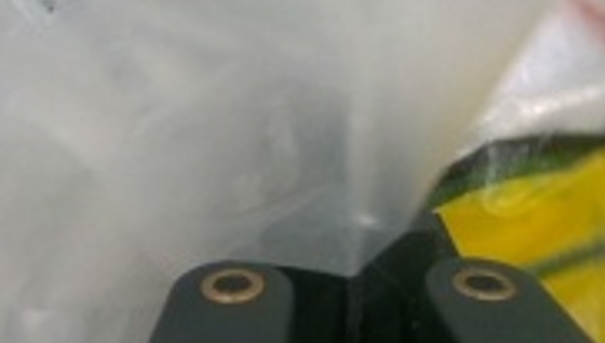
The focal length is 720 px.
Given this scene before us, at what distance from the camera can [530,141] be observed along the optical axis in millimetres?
134

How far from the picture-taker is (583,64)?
0.481 ft

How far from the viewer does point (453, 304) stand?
7.4cm

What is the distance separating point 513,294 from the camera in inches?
3.01
